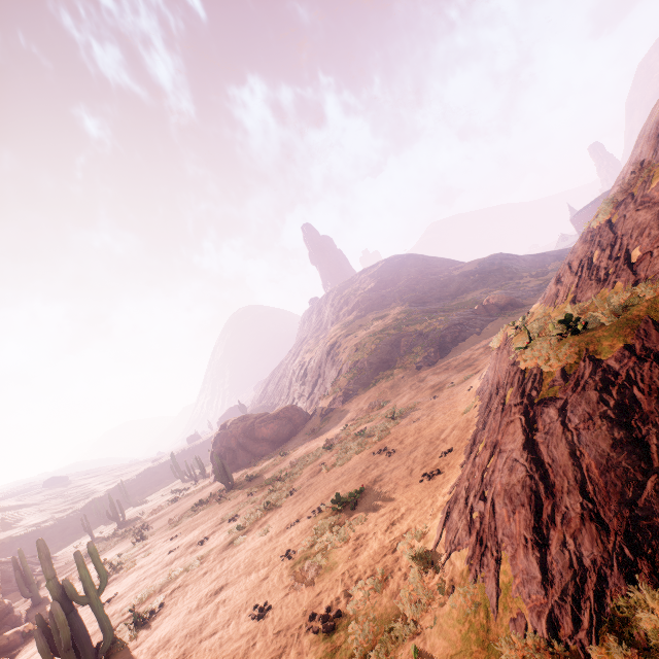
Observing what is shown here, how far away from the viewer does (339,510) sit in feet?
37.3

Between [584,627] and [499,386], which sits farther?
[499,386]

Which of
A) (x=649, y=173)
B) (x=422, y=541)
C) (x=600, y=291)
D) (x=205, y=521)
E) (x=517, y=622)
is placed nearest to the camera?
(x=517, y=622)

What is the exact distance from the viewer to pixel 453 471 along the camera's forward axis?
31.2ft

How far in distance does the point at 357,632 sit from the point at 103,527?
181 ft

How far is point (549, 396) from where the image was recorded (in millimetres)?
5809

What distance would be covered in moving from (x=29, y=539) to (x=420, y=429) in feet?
212

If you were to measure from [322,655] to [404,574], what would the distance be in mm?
1983

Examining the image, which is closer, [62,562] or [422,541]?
[422,541]

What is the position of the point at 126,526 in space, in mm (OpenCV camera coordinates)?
(-21274, 20627, 34469)

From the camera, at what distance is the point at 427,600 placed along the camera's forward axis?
221 inches

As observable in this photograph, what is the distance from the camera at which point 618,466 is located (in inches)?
174

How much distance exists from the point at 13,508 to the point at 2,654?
70592 mm

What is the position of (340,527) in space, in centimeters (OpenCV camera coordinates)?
(33, 602, 1000)

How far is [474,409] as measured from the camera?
41.8 feet

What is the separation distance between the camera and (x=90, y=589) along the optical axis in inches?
396

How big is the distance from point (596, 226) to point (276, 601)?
14.6 metres

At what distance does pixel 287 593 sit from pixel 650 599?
737 cm

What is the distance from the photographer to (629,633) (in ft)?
11.9

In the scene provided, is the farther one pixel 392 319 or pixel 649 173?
pixel 392 319

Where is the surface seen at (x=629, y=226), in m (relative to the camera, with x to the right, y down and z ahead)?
(7.90, -2.72, 8.67)

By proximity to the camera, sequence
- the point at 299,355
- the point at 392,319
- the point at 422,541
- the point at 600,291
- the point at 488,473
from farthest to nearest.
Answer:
the point at 299,355
the point at 392,319
the point at 600,291
the point at 422,541
the point at 488,473

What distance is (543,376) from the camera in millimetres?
6203
